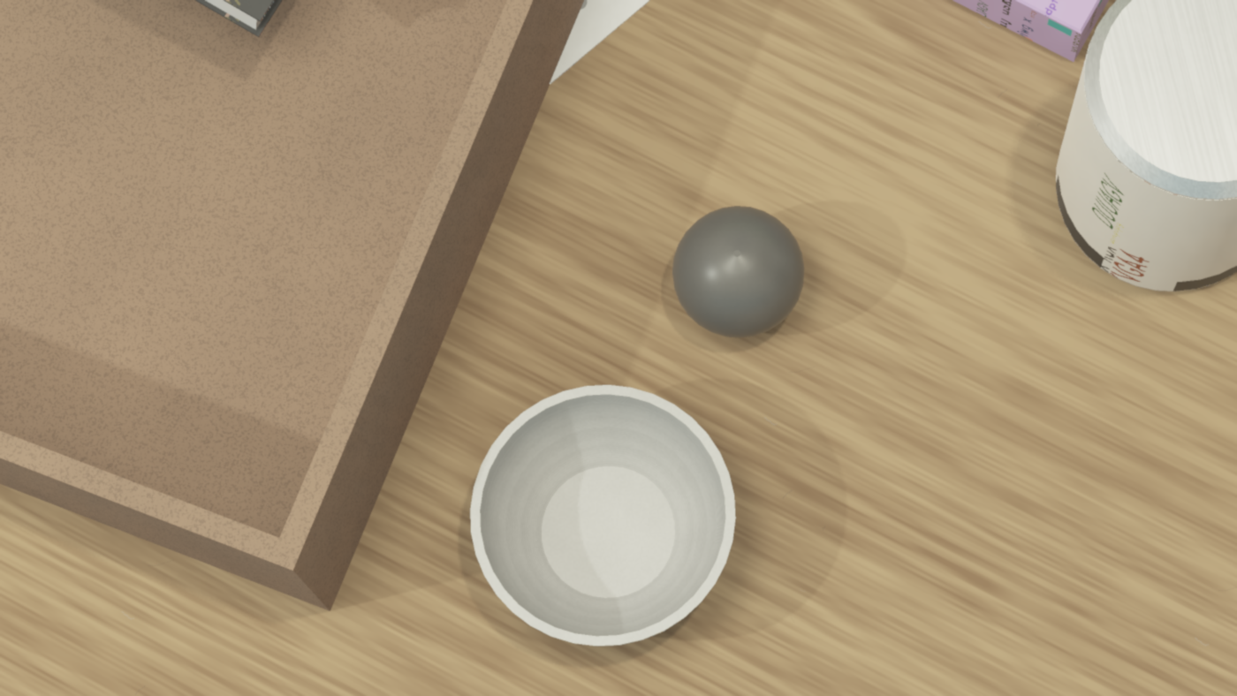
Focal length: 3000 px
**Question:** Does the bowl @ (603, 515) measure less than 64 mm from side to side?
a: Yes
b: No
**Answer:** b

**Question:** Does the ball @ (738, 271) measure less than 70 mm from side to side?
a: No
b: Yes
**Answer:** b

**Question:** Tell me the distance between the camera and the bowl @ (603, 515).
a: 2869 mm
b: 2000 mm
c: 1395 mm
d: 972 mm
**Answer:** d

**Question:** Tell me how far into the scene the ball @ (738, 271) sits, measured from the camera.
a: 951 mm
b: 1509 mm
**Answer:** a

